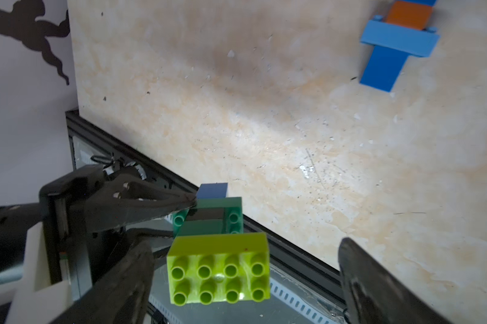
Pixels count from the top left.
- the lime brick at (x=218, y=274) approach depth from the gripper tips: 1.5 cm.
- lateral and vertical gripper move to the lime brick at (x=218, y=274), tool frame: Left: 1.7 cm, down: 4.2 cm.
